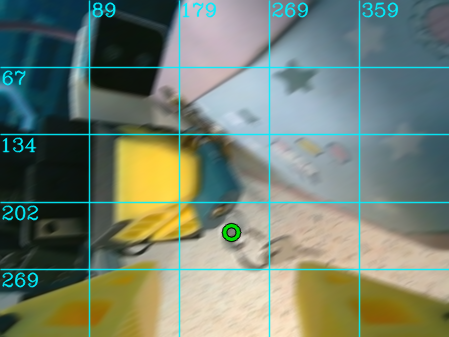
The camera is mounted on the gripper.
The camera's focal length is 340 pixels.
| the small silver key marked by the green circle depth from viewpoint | 0.123 m |
